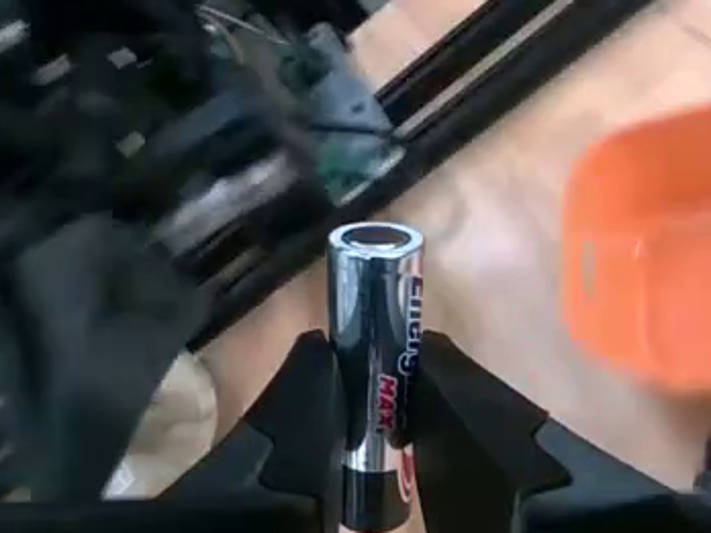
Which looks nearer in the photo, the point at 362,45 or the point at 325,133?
the point at 325,133

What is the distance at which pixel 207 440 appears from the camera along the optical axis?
0.403 m

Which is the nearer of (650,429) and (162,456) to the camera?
(650,429)

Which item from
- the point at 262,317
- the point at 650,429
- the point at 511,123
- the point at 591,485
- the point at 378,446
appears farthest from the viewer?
the point at 262,317

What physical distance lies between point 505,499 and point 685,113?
231mm

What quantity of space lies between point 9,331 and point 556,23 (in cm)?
33.2

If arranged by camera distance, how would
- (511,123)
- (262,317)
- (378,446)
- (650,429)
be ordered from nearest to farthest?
(378,446) → (650,429) → (511,123) → (262,317)

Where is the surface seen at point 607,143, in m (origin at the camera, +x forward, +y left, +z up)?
(0.264, -0.098, 0.048)

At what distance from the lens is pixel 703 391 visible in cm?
24.4

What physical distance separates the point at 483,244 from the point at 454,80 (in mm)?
113

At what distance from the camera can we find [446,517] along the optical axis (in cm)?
8.4

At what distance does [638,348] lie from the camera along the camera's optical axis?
271 mm

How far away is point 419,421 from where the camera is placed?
95 mm

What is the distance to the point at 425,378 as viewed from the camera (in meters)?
0.091

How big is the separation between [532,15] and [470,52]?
4.0 centimetres

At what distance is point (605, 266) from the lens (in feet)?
0.928

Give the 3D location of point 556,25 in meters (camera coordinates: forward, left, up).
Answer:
(0.381, -0.114, 0.138)

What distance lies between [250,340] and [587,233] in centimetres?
22.8

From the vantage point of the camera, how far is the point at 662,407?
10.56 inches

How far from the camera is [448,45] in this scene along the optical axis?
419 millimetres

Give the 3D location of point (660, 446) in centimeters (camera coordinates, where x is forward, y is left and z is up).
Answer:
(26.3, -11.7, -6.9)

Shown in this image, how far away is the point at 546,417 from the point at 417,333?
25mm
